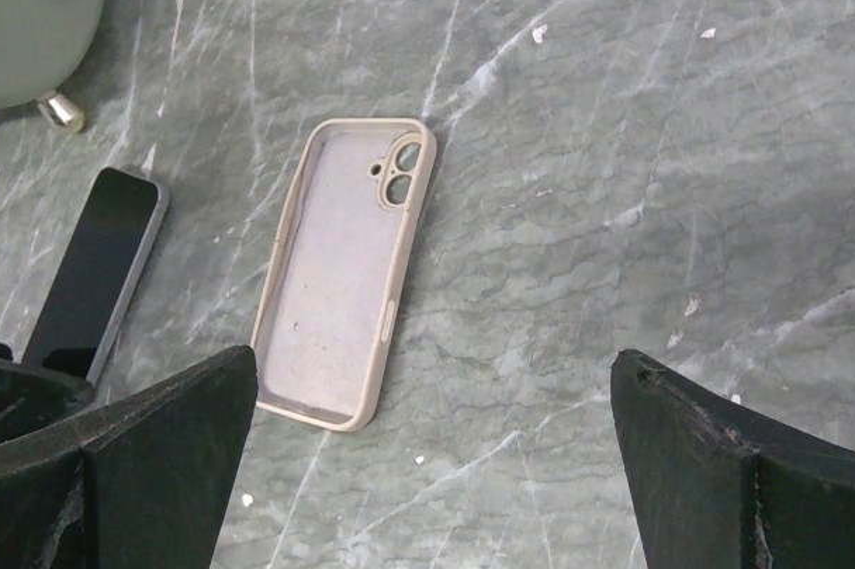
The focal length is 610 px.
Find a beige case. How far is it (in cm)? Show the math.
Location: (343, 235)
Endpoints: (302, 421), (373, 120)
Apparent size = √((373 − 302)² + (421 − 120)²) = 309 px
Actual size ≈ 15.4 cm
Depth = focal length × actual size ÷ apparent size = 610 × 15.4 ÷ 309 = 30.4 cm
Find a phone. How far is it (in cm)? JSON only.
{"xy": [100, 270], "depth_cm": 37.4}
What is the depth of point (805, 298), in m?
0.217
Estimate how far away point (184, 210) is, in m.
0.367
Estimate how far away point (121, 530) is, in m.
0.089
